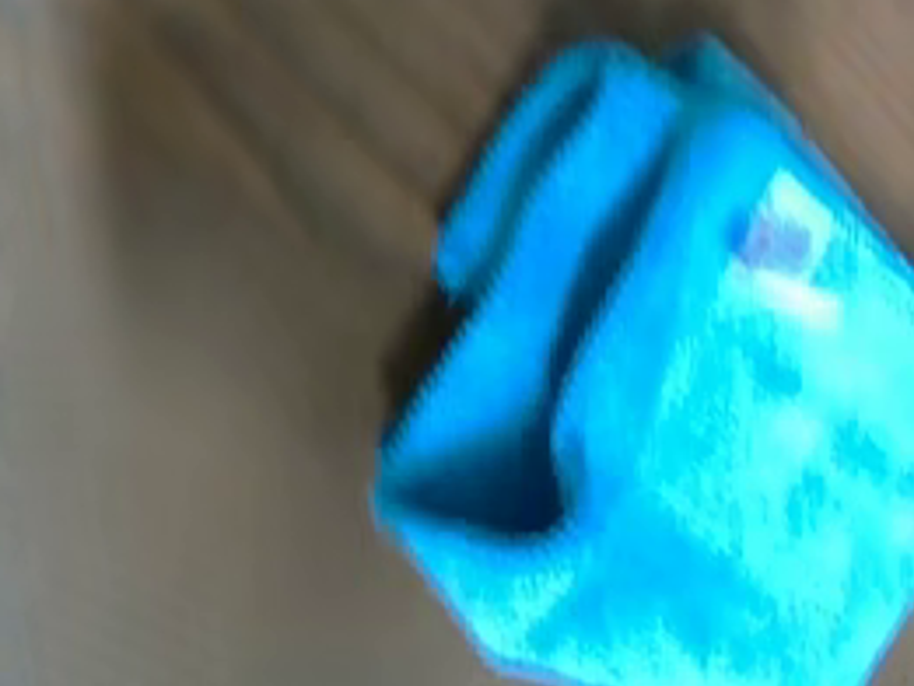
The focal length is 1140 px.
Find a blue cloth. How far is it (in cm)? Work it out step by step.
Position in the image: (695, 439)
Edge pixels: (525, 675), (825, 165)
Span in pixels = √((825 − 525)² + (675 − 165)²) = 592 px
True span ≈ 12.1 cm
Distance from the camera = focal length × true span ÷ span in pixels = 1140 × 12.1 ÷ 592 = 23.3 cm
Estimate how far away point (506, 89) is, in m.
0.252
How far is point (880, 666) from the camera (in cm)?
33.3
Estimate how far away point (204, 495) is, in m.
0.233
